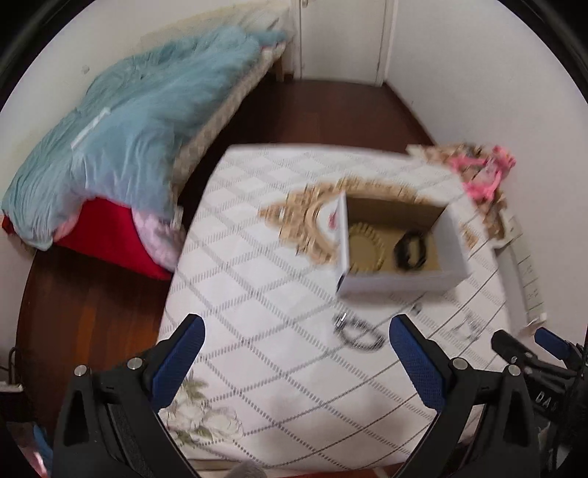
distance from the white diamond-pattern cloth at pixel (257, 265) to the blue cover at pixel (121, 140): 37 centimeters
the open white cardboard box at pixel (401, 283) range from camera: 25 centimeters
distance camera to point (263, 79): 185 centimeters
depth of the blue cover at pixel (121, 140): 30 centimeters
camera range to point (428, 292): 29 centimeters
range offset point (442, 135) behind point (188, 273): 69 centimeters
the white diamond-pattern cloth at pixel (257, 265) camera depth: 32 centimeters
